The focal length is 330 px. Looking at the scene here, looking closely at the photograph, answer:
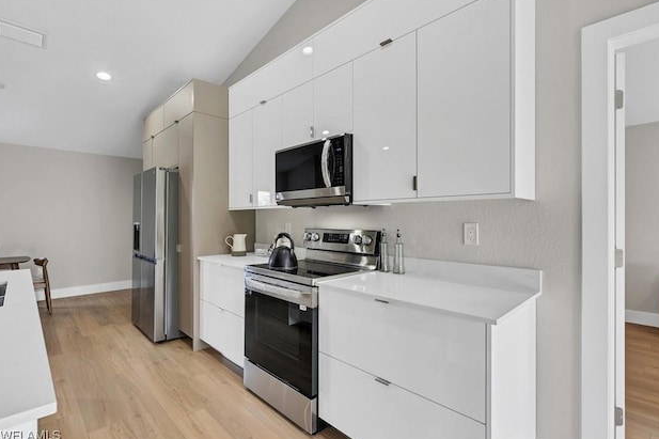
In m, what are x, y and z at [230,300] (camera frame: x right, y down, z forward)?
(-0.81, 0.66, 2.69)

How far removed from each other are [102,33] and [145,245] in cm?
203

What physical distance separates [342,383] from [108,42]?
3.63 metres

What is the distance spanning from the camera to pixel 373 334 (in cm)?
158

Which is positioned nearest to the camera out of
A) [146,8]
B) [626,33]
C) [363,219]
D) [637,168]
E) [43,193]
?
[626,33]

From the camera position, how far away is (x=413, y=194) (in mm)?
1771

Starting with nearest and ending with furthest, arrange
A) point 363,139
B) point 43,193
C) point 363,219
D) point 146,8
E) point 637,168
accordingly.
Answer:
point 363,139 → point 363,219 → point 146,8 → point 637,168 → point 43,193

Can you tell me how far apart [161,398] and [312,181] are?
1833 millimetres

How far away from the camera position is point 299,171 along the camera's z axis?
2.37m

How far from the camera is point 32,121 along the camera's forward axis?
13.8 ft

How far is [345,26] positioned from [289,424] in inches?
98.5

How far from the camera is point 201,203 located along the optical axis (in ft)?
10.7

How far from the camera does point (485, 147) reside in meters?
1.50

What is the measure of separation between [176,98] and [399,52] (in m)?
2.67

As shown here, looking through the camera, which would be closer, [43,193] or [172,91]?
[172,91]

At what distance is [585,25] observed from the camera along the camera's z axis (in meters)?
1.53

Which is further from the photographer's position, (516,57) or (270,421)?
(270,421)

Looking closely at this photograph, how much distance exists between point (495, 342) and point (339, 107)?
1.61 meters

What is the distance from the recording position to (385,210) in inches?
90.5

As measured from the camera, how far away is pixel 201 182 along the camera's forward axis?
325 centimetres

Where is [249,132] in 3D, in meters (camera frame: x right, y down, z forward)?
(-0.73, -0.79, 3.02)

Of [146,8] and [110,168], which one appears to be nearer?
[146,8]

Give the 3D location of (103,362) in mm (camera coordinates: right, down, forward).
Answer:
(-1957, 1236, 2864)
